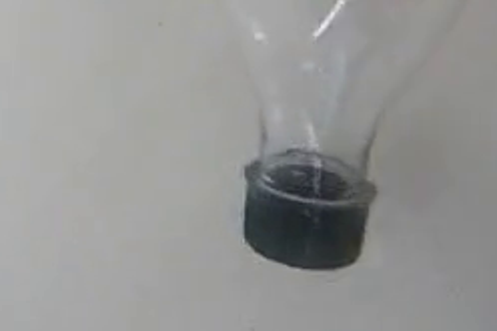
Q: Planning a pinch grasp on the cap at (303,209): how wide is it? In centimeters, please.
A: ~2.9 centimeters.
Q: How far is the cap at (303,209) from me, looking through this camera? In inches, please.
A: ~9.1 inches.
